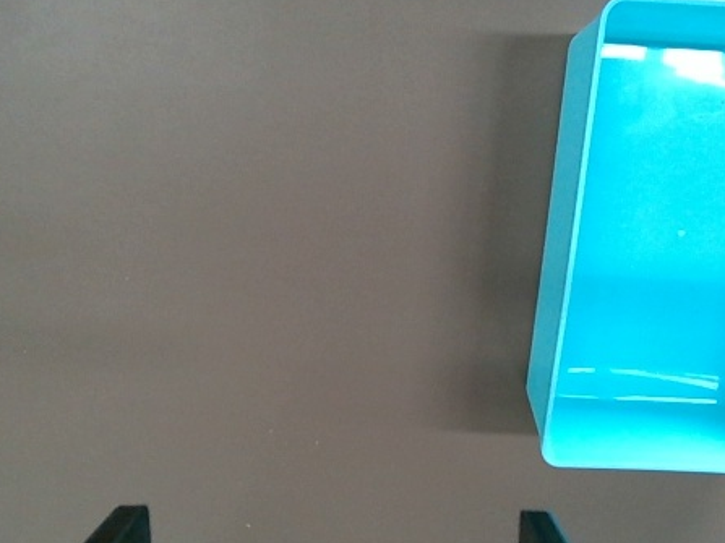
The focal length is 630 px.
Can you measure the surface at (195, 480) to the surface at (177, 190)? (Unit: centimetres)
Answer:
Looks like 26.5 centimetres.
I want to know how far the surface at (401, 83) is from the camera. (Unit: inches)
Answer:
Estimated at 19.2 inches.
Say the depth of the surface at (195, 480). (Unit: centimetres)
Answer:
It's about 57.4 centimetres away.
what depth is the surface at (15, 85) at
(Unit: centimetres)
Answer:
Roughly 49.8 centimetres from the viewpoint.
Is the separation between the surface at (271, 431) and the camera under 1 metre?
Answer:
Yes
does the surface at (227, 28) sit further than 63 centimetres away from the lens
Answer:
No
